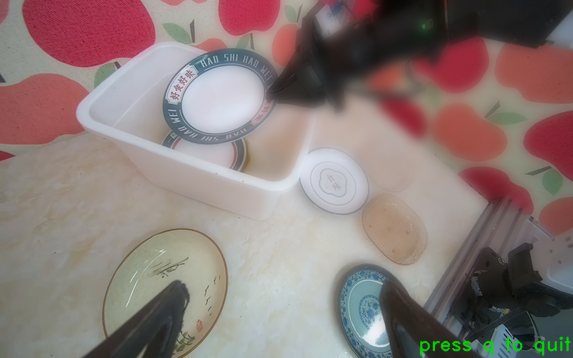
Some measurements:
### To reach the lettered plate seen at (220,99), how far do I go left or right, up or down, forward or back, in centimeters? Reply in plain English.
Roughly 9.4 cm left, 4.5 cm up and 27.7 cm forward.

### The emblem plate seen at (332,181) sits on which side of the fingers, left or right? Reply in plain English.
Right!

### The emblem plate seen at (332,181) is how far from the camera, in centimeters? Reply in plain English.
About 50.1 cm from the camera.

